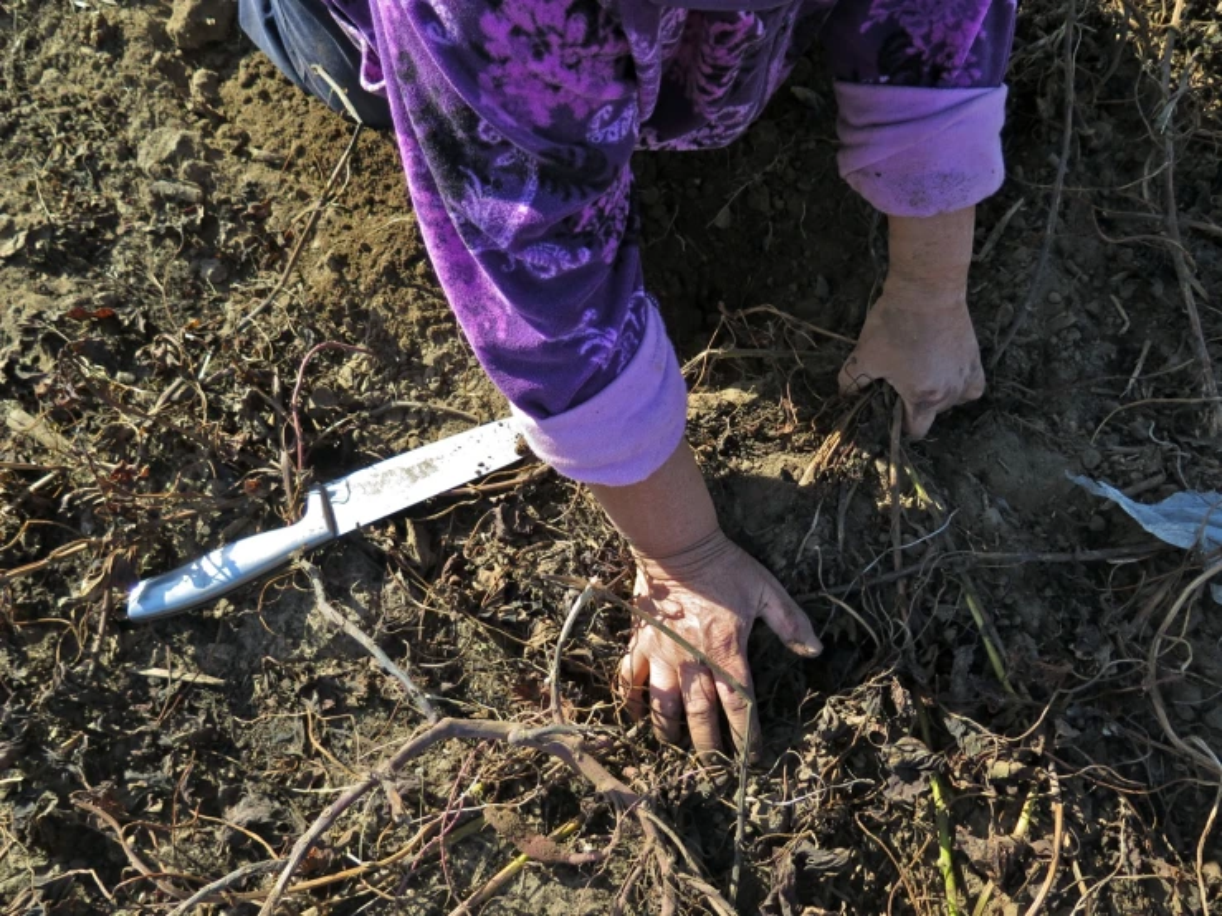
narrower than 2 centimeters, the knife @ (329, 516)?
No.

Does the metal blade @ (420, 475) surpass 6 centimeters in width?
No.

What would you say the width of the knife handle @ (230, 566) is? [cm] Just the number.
3.1

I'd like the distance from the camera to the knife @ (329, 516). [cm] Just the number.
110.9

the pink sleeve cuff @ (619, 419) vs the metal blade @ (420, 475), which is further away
metal blade

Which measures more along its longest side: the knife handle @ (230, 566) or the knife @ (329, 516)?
knife

